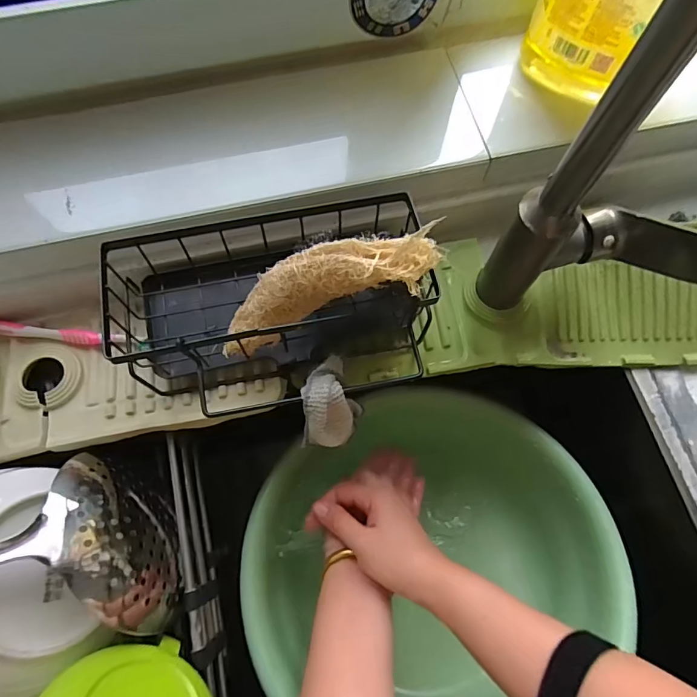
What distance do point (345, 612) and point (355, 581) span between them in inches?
1.14

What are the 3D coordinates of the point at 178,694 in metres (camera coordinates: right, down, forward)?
(-0.110, 0.224, 0.296)

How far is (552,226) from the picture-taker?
303mm

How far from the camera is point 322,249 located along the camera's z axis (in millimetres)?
303

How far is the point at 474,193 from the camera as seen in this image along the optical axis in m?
0.417

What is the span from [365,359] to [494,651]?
0.755 feet

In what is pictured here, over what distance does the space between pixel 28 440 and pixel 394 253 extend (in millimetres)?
321

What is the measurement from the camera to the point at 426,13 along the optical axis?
39.5 centimetres

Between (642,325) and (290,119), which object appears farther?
(290,119)

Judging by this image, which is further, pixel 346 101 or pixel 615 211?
pixel 346 101

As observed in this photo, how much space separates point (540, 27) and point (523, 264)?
8.22 inches

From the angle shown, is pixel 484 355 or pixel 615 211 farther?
pixel 484 355

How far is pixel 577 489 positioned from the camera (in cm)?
44.4

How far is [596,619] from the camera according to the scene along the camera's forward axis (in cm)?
41.7

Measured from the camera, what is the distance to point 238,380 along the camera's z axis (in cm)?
39.3

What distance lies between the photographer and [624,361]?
402mm

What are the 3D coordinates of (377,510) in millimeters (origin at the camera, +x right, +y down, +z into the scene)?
(24, 136, 384)

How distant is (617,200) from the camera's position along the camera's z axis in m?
0.494

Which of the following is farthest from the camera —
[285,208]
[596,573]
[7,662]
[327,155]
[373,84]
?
[327,155]

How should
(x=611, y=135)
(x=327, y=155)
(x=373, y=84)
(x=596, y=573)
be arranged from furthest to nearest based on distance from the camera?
(x=327, y=155)
(x=373, y=84)
(x=596, y=573)
(x=611, y=135)

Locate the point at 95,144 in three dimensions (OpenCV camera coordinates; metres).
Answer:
(-0.283, -0.228, 0.511)

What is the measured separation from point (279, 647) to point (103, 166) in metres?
0.532

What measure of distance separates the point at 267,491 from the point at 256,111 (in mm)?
460
